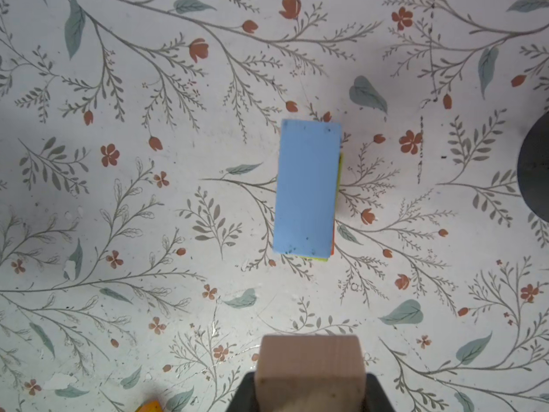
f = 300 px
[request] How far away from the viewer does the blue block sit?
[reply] 13.7 cm.
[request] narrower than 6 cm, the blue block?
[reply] Yes.
